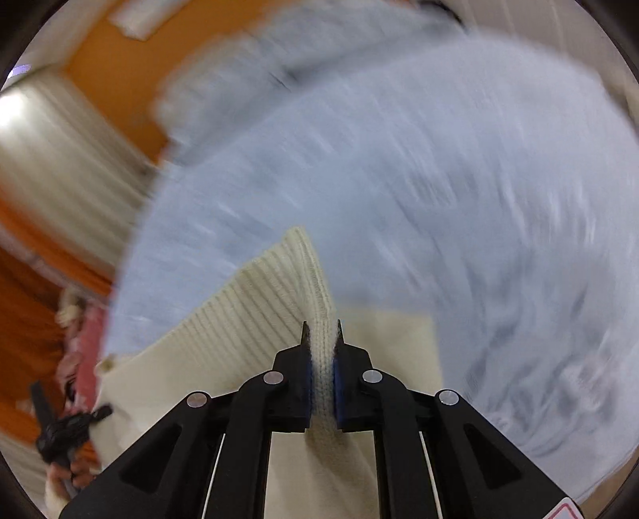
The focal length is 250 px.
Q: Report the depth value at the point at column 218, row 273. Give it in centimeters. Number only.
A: 37.6
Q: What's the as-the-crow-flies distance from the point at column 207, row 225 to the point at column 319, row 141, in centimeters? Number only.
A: 29.3
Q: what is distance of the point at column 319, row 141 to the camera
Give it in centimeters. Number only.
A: 45.1
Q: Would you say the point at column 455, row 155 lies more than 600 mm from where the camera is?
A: no
